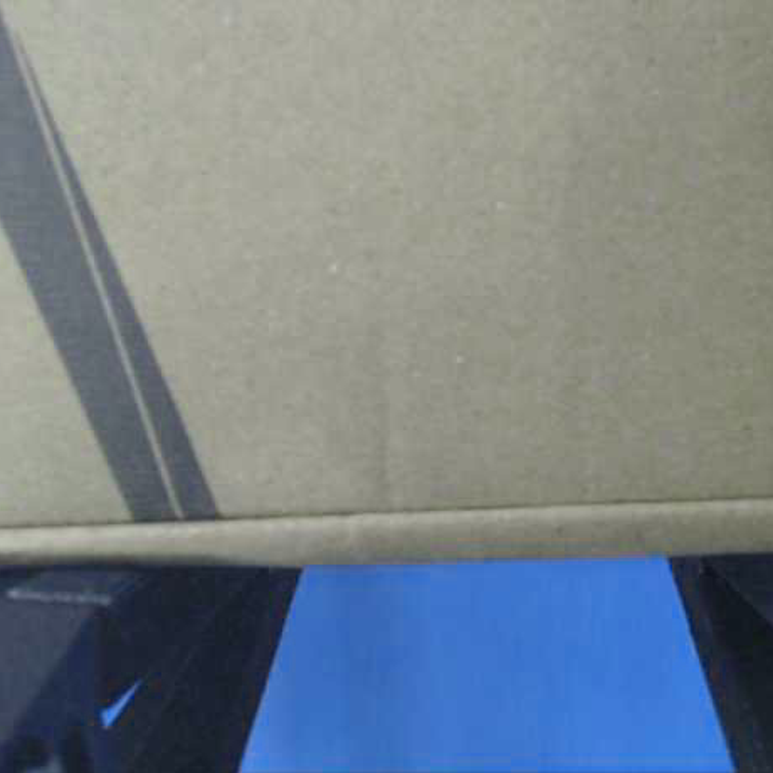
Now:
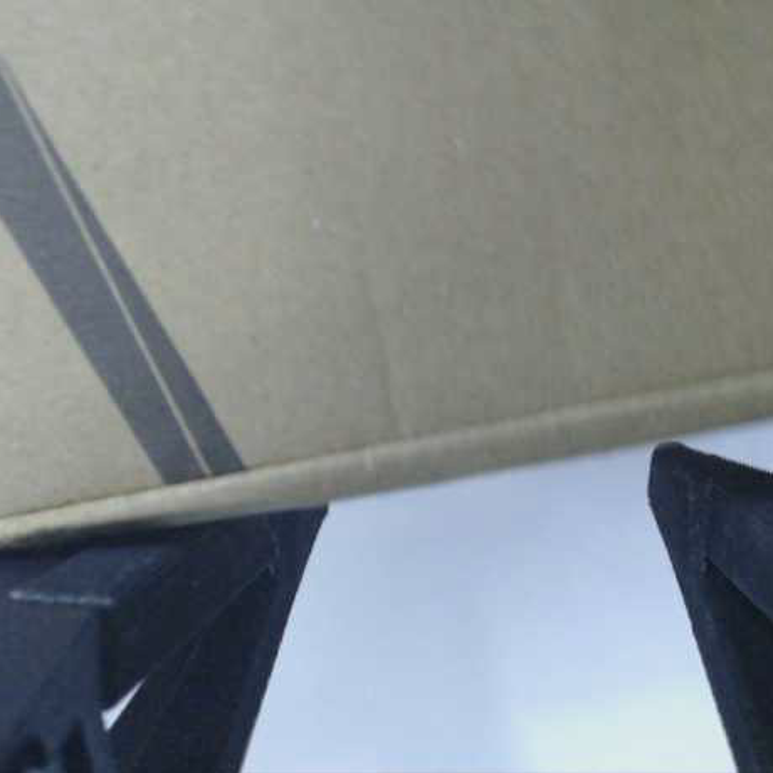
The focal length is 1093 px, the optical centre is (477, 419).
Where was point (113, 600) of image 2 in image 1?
on the gripper
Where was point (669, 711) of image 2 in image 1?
out of view
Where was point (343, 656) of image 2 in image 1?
out of view
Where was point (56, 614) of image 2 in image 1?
on the gripper
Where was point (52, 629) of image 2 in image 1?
on the gripper
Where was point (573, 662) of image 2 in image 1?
out of view
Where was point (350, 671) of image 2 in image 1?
out of view
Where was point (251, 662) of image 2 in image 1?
on the gripper
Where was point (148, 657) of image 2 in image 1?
on the gripper
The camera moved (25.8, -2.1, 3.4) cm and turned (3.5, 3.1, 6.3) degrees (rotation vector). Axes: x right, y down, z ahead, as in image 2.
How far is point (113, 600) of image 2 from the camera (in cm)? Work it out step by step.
Match in image 1: it moves with the camera, so can't triangulate
Estimated depth ≈ 9.4 cm
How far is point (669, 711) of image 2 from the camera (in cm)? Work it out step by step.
Match in image 1: out of view, so can't triangulate
Estimated depth ≈ 27.2 cm
